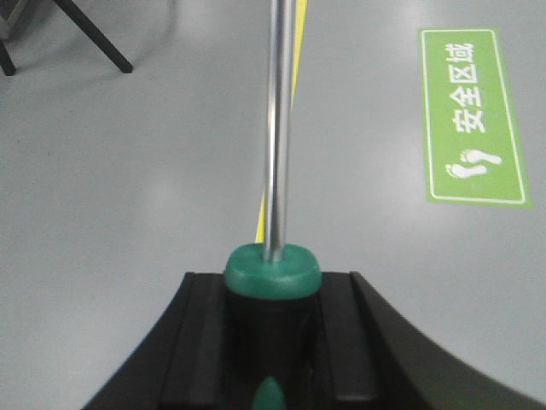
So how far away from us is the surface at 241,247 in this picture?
12 centimeters
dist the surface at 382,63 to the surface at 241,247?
162 centimeters
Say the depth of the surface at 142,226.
135 centimeters
